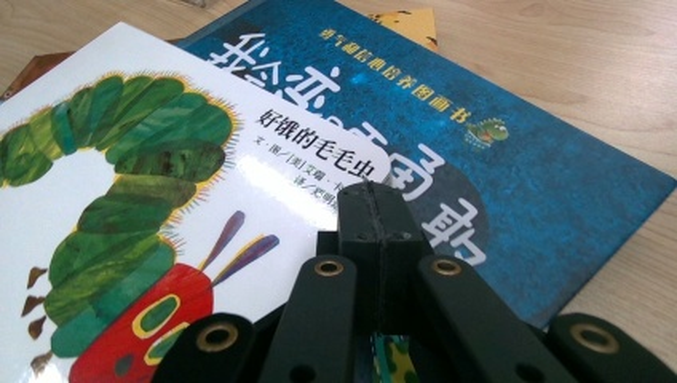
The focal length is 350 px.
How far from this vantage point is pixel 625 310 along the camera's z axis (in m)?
0.114

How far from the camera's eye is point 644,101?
0.506 feet

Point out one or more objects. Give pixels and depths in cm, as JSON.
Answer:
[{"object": "blue book", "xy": [527, 150], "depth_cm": 12.0}]

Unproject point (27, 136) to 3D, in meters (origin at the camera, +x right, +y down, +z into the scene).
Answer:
(-0.133, -0.024, 0.148)

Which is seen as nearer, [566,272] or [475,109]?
[566,272]

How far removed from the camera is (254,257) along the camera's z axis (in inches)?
3.66

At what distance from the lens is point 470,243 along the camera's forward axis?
0.106m

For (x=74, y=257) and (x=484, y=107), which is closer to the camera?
(x=74, y=257)

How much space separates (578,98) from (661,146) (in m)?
0.038

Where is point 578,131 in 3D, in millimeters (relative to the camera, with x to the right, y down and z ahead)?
(84, -21, 120)

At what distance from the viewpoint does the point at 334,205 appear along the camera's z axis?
99 millimetres

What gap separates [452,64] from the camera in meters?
0.148

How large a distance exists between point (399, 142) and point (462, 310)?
0.270 feet

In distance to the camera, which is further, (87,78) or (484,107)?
(87,78)

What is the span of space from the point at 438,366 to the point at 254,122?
10.4 centimetres

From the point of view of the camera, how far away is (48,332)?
0.087m

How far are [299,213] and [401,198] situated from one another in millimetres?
29

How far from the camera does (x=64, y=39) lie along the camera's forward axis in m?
0.288
